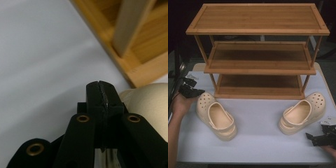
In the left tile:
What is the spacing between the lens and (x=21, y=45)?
0.164 m

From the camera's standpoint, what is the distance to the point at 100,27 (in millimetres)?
165

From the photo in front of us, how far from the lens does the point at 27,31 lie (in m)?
0.170

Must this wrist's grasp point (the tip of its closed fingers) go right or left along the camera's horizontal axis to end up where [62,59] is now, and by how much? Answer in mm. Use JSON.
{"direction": "left", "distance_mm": 34}

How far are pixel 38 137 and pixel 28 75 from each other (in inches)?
2.38

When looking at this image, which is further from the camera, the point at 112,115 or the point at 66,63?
the point at 66,63

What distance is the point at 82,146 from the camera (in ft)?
0.180

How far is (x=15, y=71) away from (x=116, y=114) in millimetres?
118

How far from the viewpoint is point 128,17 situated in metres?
0.111

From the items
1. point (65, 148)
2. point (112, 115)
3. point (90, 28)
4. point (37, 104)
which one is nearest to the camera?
point (65, 148)

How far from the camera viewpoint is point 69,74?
0.153 meters

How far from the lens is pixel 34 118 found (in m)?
0.138

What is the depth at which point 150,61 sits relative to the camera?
0.152m

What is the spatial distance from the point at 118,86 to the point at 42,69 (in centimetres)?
7.9

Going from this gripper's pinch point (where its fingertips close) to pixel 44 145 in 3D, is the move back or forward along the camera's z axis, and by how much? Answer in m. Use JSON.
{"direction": "back", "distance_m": 0.054}

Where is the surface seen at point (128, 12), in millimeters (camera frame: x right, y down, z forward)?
(32, -51, 109)

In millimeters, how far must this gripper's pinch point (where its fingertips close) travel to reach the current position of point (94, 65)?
51

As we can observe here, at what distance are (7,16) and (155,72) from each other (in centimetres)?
17.7

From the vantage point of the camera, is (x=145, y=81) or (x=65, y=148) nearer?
(x=65, y=148)

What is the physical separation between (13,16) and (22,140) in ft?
0.458

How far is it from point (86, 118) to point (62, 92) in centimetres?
7.8

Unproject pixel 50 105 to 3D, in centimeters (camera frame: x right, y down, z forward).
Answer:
(-3.2, 2.0, 14.2)

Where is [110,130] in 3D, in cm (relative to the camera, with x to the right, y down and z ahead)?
(1.4, 2.4, 7.9)

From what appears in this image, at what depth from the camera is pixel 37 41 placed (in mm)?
166

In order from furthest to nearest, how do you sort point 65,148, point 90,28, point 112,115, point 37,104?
point 90,28, point 37,104, point 112,115, point 65,148

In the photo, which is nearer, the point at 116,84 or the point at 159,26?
the point at 116,84

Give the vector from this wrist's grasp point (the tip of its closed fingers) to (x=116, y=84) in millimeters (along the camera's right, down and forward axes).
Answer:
(21, -6, 38)
